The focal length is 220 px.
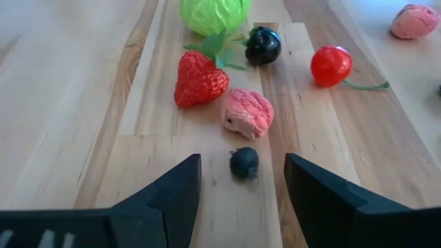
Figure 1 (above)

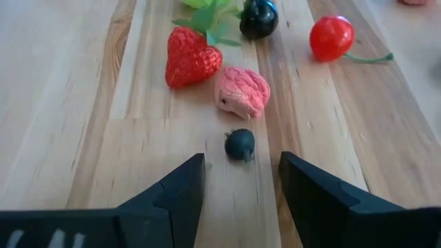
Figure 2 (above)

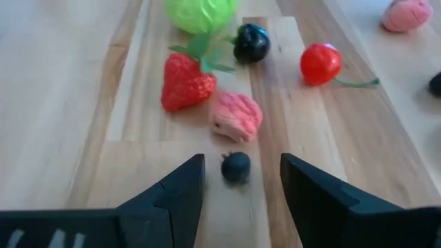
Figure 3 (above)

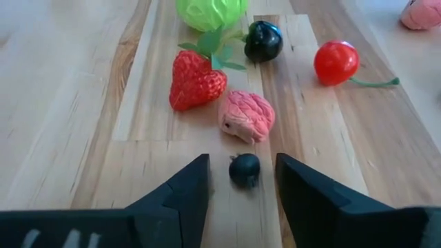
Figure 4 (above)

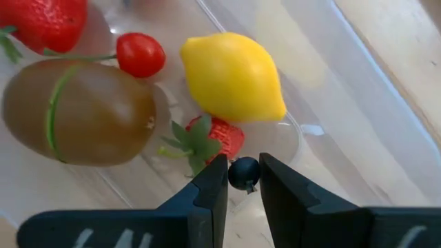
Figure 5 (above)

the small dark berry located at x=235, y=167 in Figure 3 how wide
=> about 1.5 cm
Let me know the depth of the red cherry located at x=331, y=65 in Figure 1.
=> about 13.5 cm
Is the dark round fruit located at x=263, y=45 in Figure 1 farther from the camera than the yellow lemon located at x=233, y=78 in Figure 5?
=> yes
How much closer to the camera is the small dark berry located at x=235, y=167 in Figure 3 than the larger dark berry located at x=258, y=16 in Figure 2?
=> 3.0 cm
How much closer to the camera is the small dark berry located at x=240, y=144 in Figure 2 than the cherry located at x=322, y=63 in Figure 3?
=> 2.8 cm
